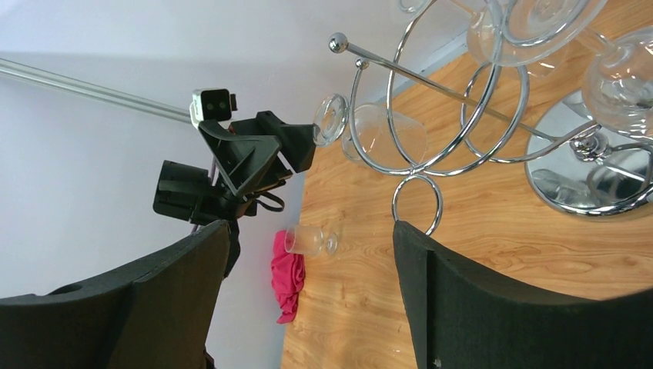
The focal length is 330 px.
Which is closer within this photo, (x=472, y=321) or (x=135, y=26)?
(x=472, y=321)

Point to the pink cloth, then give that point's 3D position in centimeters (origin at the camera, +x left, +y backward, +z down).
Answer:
(286,277), at (10.6, -95.8, 27.3)

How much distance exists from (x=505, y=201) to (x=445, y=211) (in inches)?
3.95

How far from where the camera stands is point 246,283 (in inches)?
40.16

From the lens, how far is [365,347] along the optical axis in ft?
2.04

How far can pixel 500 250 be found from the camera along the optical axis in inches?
16.47

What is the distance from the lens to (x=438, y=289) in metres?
0.09

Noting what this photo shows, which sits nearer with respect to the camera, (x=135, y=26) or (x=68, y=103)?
(x=135, y=26)

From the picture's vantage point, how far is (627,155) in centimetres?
30.1

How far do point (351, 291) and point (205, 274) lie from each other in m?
0.63

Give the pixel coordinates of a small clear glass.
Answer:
(312,240)

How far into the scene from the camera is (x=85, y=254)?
84.6cm

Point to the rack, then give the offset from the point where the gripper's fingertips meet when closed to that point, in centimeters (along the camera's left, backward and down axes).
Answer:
[431,115], offset (-19.9, -44.1, -13.9)

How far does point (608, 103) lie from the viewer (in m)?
0.21

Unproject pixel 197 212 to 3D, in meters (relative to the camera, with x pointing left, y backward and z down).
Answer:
(0.158, -0.414, 0.037)

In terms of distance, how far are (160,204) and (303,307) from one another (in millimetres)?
605

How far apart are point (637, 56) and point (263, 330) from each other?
104.4 cm

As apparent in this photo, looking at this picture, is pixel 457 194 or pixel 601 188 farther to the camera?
pixel 457 194

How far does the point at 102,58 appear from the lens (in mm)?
753

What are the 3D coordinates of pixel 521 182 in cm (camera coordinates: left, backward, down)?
(-24.8, -41.1, 0.0)
